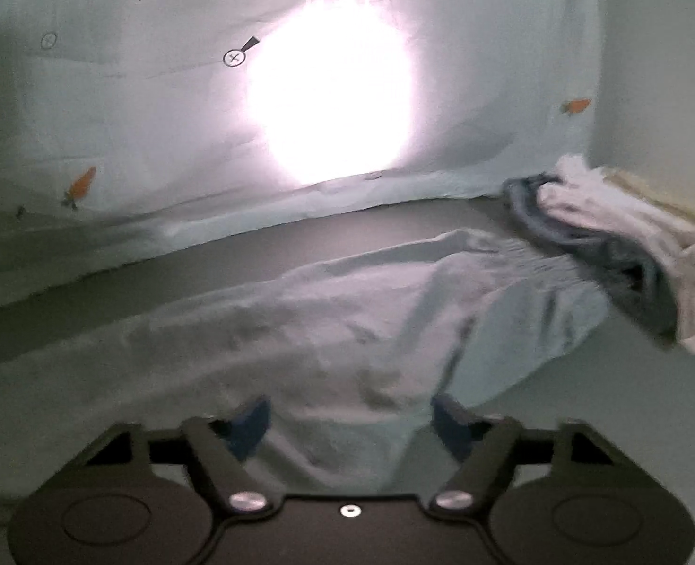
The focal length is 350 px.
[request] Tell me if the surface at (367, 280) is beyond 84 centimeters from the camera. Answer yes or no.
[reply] No.
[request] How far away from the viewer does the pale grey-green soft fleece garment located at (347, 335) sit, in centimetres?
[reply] 28.5
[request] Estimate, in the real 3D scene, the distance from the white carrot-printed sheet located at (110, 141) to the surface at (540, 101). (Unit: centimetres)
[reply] 70.4
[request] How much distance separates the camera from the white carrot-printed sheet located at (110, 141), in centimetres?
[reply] 38.1
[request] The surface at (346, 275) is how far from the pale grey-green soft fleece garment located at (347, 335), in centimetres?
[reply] 10.9
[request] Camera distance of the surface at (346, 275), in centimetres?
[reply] 38.2
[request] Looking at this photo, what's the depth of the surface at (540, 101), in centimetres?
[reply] 50.7
